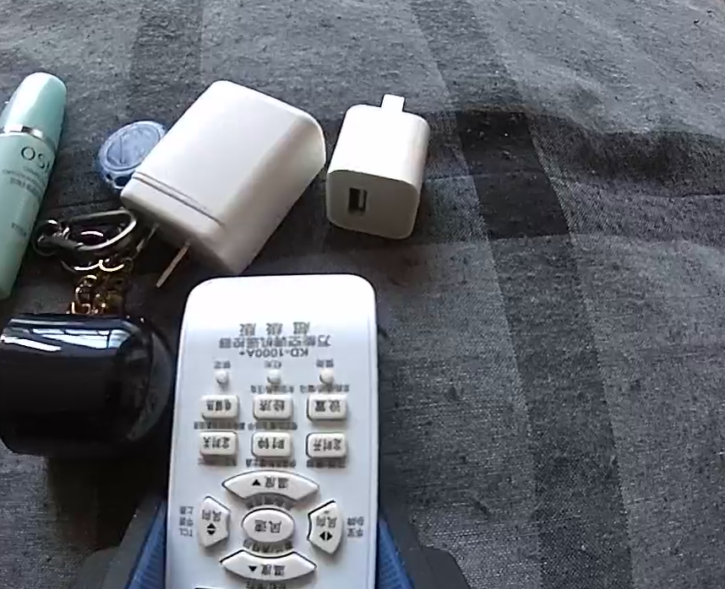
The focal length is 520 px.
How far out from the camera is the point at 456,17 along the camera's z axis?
0.202 meters

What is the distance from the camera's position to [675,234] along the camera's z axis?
16.2 centimetres

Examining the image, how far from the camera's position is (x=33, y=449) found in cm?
9.9

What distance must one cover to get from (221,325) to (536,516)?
0.093 metres

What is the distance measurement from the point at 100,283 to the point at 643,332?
6.44 inches

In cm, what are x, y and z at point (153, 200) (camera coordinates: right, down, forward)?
(-5.6, -2.7, 13.3)

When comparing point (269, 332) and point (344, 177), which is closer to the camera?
point (269, 332)

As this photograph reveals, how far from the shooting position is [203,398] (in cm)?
10.9

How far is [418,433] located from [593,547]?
58mm

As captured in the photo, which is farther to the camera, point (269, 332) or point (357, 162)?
point (357, 162)

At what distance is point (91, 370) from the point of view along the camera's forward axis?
10.0cm

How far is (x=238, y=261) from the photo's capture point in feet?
0.452

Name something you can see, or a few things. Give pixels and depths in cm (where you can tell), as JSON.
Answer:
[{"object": "large white charger", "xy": [225, 172], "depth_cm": 13.5}, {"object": "mint green bottle", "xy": [13, 183], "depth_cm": 13.4}, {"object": "small white USB charger", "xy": [378, 167], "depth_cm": 13.7}, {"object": "black cylinder lid", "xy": [80, 382], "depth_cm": 9.9}, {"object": "white air-conditioner remote", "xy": [270, 521], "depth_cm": 9.9}, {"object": "blue fob", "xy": [131, 152]}]

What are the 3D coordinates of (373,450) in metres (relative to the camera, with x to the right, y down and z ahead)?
(0.003, 0.033, 0.108)

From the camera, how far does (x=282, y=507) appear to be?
102 mm

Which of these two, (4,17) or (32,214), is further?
(4,17)

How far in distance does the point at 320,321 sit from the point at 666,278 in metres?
0.118

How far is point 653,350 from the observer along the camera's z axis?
0.143m
